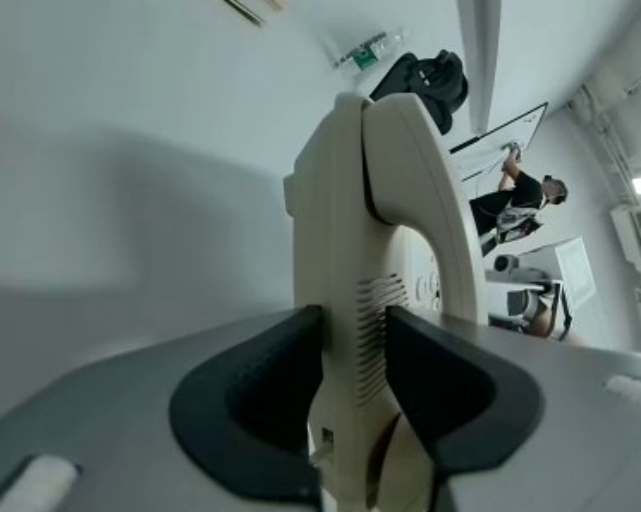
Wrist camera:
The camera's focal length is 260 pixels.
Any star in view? no
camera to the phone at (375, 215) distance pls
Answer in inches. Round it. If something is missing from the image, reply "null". 4
